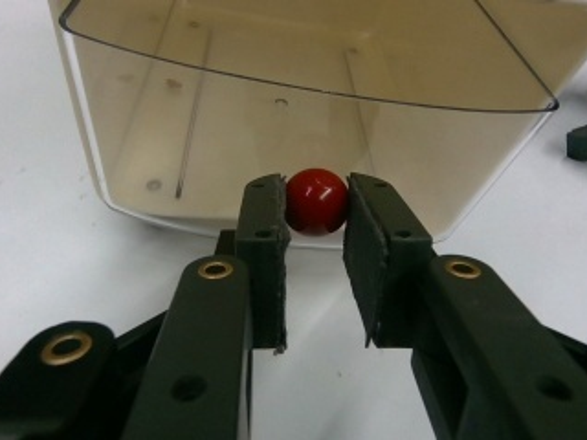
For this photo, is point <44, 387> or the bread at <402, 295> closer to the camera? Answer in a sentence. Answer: I can't spot any bread.
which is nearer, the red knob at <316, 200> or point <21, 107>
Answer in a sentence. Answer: Out of the red knob at <316, 200> and point <21, 107>, closest to the camera is the red knob at <316, 200>.
